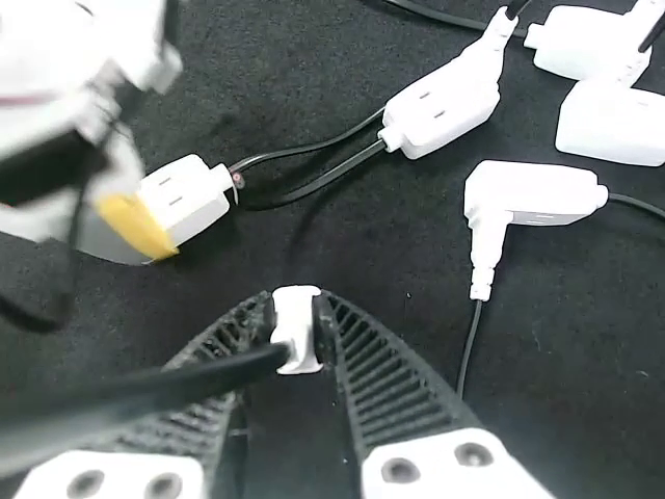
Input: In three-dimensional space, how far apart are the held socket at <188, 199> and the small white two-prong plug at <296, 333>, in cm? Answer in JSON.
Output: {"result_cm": 10}
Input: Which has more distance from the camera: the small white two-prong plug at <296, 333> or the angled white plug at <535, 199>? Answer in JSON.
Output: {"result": "angled white plug"}
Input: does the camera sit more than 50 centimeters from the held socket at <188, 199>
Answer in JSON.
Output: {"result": false}
